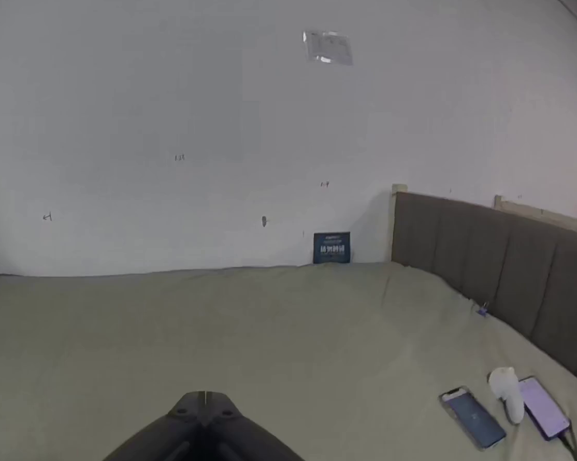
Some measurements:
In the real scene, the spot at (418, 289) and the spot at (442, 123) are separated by 98cm, point to point.
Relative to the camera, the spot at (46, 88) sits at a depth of 90cm.
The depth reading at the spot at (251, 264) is 127cm.
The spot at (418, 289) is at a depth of 90cm.
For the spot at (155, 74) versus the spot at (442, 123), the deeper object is the spot at (442, 123).
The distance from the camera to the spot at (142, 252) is 114cm.
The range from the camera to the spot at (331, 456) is 33cm.
